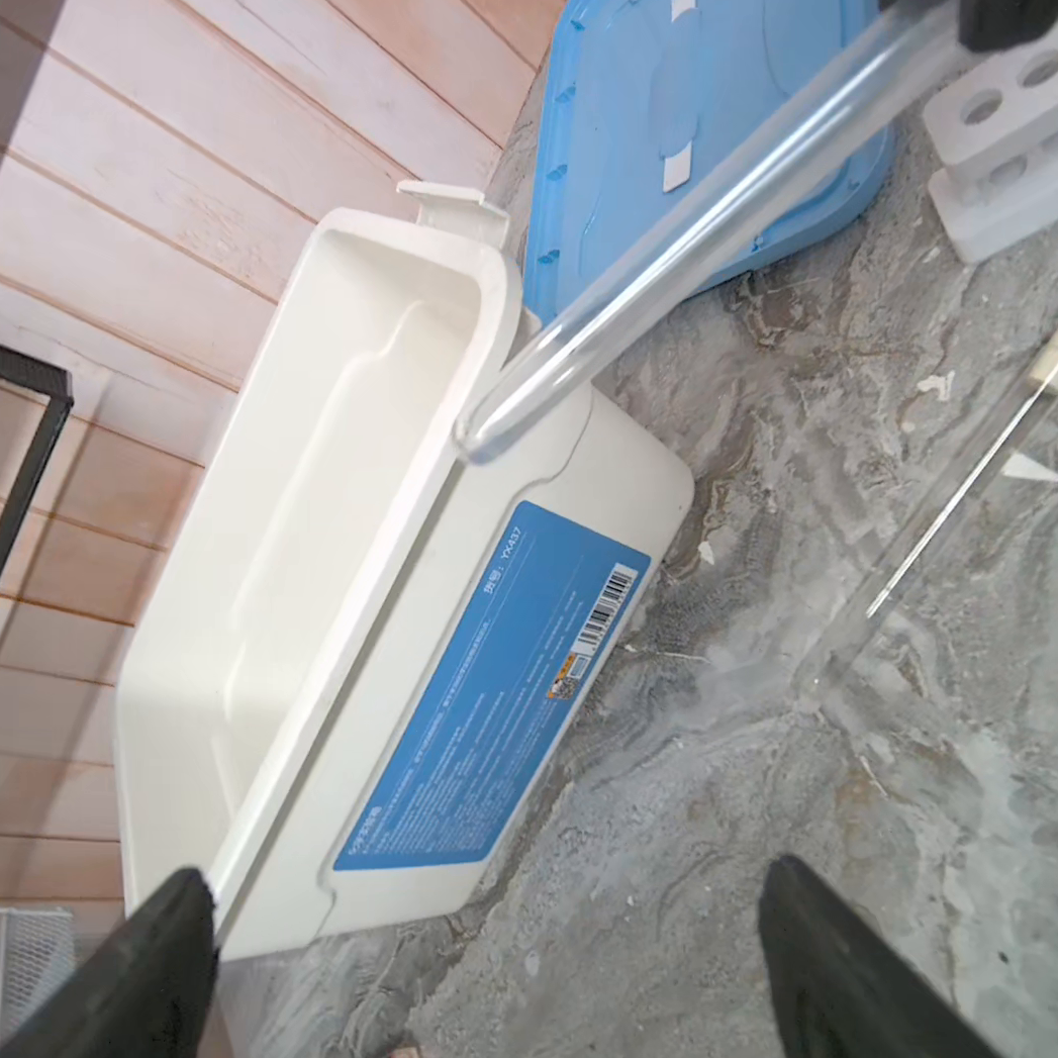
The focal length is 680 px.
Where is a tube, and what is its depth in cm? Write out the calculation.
Position in the image: (904, 52)
Edge pixels: (693, 186), (747, 247)
Apparent size = √((747 − 693)² + (247 − 186)²) = 81 px
Actual size ≈ 1.5 cm
Distance = focal length × actual size / apparent size = 680 × 1.5 / 81 = 12.6 cm
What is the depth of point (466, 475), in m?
0.26
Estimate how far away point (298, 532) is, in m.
0.46
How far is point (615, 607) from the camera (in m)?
0.34
